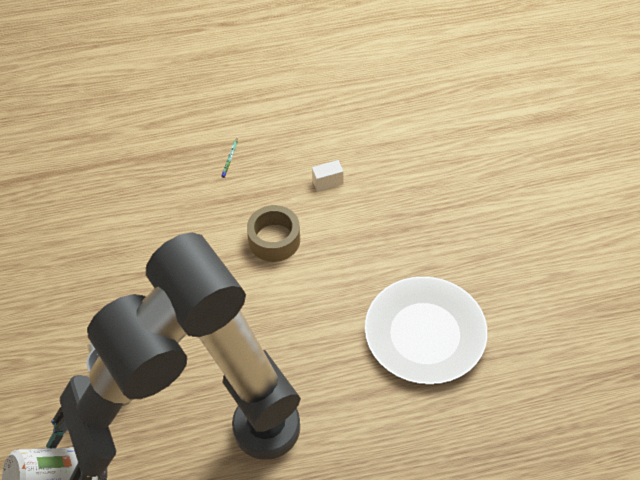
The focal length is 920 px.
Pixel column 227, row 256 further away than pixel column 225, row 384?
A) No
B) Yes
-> B
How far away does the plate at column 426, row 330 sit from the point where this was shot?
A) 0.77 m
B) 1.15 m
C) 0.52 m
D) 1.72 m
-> D
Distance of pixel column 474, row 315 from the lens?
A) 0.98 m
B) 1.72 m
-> B
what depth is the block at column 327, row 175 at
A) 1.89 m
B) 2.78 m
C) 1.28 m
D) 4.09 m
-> A
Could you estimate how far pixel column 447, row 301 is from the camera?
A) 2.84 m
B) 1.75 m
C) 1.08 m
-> B
